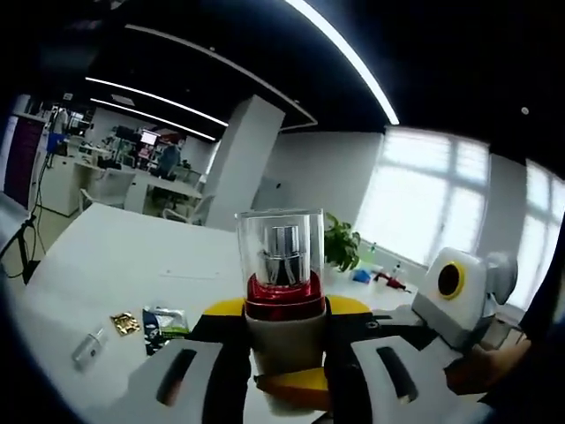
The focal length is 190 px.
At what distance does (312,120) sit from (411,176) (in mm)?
2180

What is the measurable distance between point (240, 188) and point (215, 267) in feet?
8.404

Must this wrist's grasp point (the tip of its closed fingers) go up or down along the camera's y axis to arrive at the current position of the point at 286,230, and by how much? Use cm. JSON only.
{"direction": "up", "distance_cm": 4.3}

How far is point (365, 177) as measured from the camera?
8.567 feet

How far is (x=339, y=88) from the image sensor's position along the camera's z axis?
2300 mm

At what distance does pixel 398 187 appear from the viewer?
224.4cm

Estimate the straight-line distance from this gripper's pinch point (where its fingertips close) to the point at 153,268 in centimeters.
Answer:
61.1

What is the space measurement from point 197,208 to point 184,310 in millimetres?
1613

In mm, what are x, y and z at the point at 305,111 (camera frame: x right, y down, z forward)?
(333, -1827, 3050)

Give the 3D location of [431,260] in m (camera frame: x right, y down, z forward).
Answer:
(1.786, 0.589, 1.753)

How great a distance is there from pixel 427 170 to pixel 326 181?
5.501 feet

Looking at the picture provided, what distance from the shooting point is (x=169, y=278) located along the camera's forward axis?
501 mm

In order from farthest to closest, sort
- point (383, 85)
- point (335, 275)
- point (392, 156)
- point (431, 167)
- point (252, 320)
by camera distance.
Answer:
point (392, 156) > point (431, 167) > point (383, 85) > point (335, 275) > point (252, 320)

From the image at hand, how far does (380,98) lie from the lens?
170.9cm

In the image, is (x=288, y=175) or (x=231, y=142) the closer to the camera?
(x=231, y=142)

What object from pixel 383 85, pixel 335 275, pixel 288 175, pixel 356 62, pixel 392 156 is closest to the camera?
pixel 335 275

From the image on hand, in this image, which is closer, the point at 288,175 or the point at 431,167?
the point at 431,167

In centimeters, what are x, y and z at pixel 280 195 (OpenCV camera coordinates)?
(-12.7, -33.5, 374.0)

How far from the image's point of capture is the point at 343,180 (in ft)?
9.406

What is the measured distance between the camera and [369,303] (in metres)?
0.843

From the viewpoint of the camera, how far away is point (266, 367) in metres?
0.083

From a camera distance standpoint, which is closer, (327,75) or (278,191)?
(327,75)

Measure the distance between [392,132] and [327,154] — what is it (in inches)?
48.57

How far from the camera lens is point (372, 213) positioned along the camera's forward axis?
2461mm

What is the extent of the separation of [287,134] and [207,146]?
3130 mm

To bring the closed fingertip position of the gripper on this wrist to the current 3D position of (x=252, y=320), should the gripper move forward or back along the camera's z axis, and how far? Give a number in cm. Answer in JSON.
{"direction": "back", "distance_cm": 4.4}

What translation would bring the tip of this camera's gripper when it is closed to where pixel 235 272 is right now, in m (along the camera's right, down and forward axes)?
(-0.216, 0.204, 0.624)
